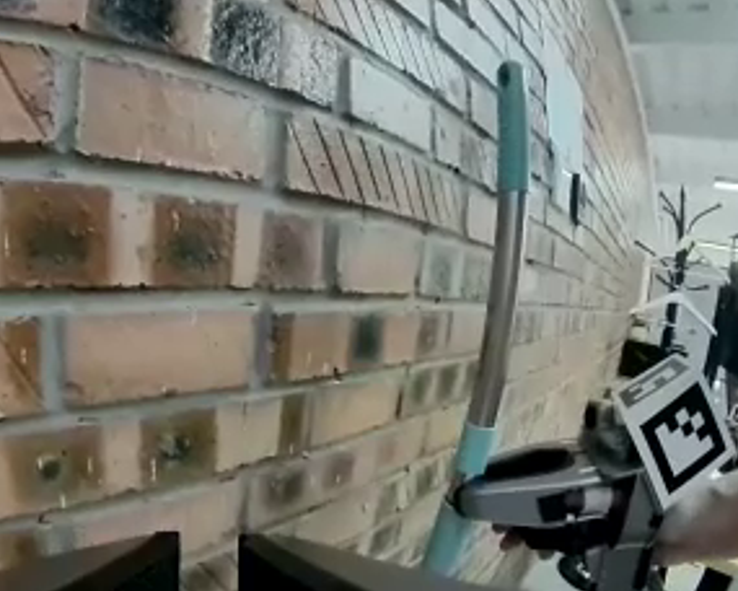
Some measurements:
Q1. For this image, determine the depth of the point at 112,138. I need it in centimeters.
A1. Approx. 15.2 centimeters

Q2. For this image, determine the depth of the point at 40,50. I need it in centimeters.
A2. Approx. 12.0 centimeters

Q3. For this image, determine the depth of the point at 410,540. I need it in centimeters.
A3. Approx. 48.2 centimeters

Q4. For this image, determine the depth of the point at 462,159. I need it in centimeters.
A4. Approx. 42.1 centimeters

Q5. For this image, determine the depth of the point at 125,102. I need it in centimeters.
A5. Approx. 15.5 centimeters

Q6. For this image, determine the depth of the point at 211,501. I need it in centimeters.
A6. Approx. 21.8 centimeters

